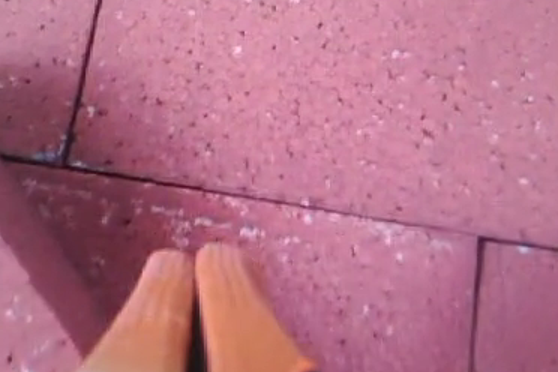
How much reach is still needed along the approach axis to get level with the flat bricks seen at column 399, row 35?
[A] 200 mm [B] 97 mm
B
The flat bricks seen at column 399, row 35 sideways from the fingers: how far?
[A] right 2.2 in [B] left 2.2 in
A
